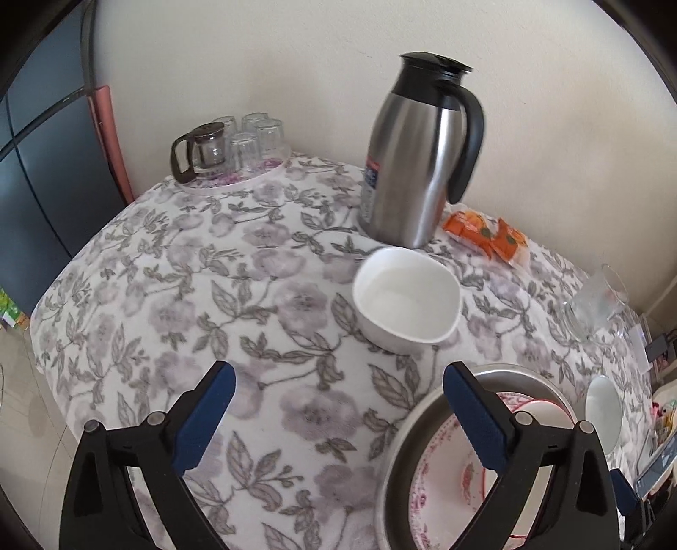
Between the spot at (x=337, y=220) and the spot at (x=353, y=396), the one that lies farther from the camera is the spot at (x=337, y=220).
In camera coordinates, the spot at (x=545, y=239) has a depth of 44.8 centimeters.
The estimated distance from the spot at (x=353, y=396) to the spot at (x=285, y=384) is 6.9 centimeters.
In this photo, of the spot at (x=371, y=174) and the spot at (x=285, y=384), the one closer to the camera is the spot at (x=285, y=384).
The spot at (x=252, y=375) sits 25.0 centimeters from the camera.
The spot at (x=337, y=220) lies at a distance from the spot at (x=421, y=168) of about 16.6 centimeters.
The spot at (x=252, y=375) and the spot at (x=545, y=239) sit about 63.3 centimeters from each other.
